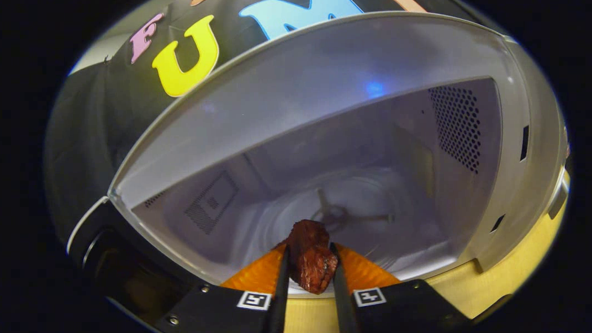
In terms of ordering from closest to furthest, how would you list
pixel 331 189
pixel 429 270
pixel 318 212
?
1. pixel 429 270
2. pixel 318 212
3. pixel 331 189

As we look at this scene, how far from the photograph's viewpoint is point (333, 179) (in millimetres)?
299

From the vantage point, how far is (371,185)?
0.802 ft

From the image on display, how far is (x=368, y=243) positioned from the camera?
0.17 metres

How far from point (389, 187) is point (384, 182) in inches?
0.57

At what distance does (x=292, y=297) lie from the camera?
162mm

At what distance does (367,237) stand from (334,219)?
57mm

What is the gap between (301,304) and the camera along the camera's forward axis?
0.16 m

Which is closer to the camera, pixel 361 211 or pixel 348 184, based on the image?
pixel 361 211

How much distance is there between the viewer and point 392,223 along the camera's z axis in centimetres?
17.3

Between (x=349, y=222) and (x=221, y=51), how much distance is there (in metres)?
0.58

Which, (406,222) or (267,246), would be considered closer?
(406,222)

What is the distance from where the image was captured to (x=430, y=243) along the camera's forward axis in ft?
0.41

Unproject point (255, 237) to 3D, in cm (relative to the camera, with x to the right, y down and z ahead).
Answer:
(-6.1, 12.0, 24.6)

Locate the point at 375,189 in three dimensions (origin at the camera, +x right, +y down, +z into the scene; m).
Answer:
(0.111, 0.037, 0.234)

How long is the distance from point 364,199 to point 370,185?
0.03m

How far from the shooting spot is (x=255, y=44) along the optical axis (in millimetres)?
377
